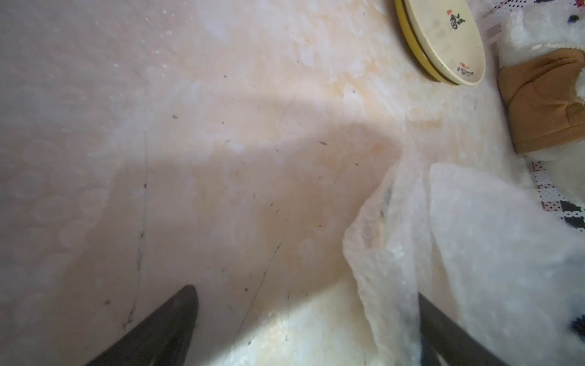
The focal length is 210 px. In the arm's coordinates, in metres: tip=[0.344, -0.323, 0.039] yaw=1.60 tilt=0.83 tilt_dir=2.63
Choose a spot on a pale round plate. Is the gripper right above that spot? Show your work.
Pale round plate: pixel (443, 24)
Spot straight below the gripper: (273, 285)
Gap right in the image ≈ 0.214 m
Gap up in the image ≈ 0.259 m
Image right, in the arm's axes = (cos(yaw), sin(yaw)) = (cos(1.60), sin(1.60)) = (-0.029, 1.000)
Image up, in the arm's axes = (-sin(yaw), cos(yaw)) = (-1.000, -0.029)
Move = gap right × image right + gap up × image up = 0.214 × (-0.029, 1.000) + 0.259 × (-1.000, -0.029) = (-0.265, 0.206) m
Target = tip + move = (0.344, -0.323) + (-0.265, 0.206) = (0.079, -0.117) m
Length of the move = √((-0.265)² + 0.206²) = 0.336 m
Lined up (within 0.02 m)? 0.336 ≥ 0.02, so no
